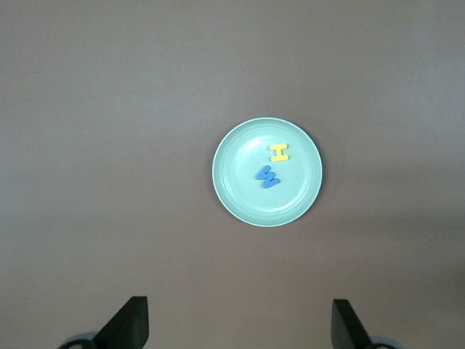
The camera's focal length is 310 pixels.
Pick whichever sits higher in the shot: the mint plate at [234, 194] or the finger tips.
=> the mint plate at [234, 194]
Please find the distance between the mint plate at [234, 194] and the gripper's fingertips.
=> 43.7 centimeters
